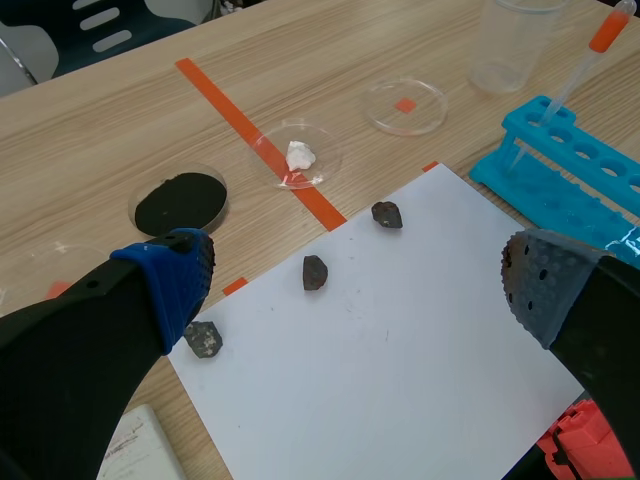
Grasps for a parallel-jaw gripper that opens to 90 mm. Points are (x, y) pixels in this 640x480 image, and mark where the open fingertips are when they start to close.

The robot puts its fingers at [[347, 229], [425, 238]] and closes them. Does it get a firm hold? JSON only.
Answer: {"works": false, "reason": "slips"}

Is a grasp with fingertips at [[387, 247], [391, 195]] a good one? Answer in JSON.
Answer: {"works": true}

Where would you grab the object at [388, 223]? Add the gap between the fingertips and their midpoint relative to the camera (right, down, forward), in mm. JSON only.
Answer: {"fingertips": [[349, 214], [425, 223]], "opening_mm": 65, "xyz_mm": [55, -24, 339]}

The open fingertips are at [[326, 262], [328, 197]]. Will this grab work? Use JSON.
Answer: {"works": false, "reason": "finger_hits_object"}

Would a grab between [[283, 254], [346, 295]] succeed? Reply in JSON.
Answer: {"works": true}

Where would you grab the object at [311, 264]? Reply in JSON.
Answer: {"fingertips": [[290, 276], [340, 275]]}

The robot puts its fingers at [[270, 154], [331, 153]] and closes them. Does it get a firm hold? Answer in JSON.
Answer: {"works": true}

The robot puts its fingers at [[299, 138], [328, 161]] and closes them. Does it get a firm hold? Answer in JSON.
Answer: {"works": false, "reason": "slips"}

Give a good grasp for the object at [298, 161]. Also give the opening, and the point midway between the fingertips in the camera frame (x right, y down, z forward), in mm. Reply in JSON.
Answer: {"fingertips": [[274, 162], [326, 158]], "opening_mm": 50, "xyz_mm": [-22, -84, 380]}

